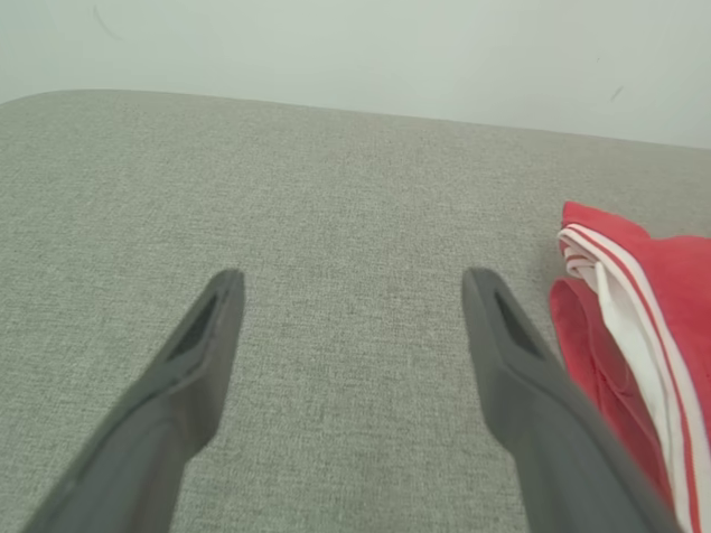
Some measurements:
Operator: Can you tell how far the spot at 263,151 is from the camera? [mm]
Robot: Estimated at 368mm.
Operator: Can you tell how far the spot at 430,177 is from the camera? [mm]
Robot: Estimated at 352mm.
Operator: Can you tell how far the spot at 625,205 is from the camera? [mm]
Robot: Estimated at 341mm.
Operator: Can you tell how far the spot at 82,120 is from the camera? [mm]
Robot: Estimated at 403mm.
Operator: Can you tell how far the spot at 270,112 is from the camera? [mm]
Robot: Estimated at 443mm.
